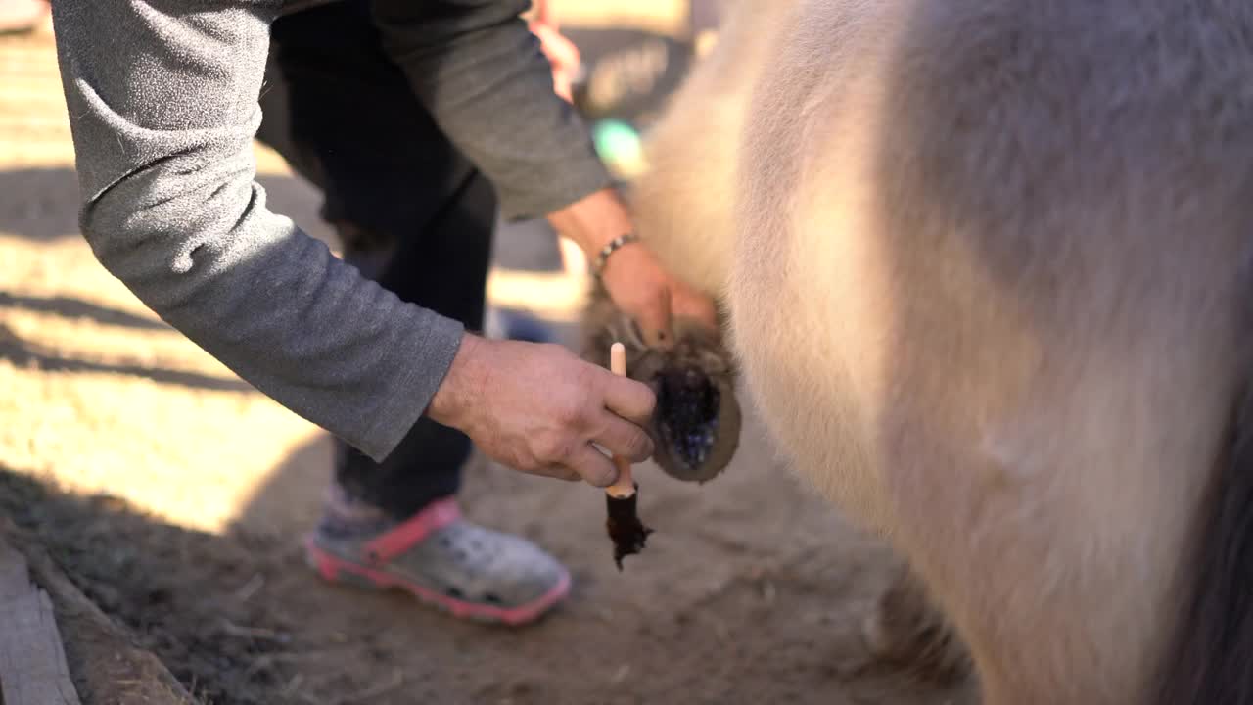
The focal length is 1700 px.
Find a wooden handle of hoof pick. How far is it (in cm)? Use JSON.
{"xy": [619, 460], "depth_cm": 122.6}
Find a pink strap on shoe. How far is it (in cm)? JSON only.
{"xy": [412, 531], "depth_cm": 154.2}
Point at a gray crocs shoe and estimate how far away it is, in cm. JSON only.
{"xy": [443, 566], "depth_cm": 153.9}
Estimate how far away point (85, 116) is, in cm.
105.5
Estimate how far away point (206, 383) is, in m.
1.82
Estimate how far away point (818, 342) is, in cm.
105.4
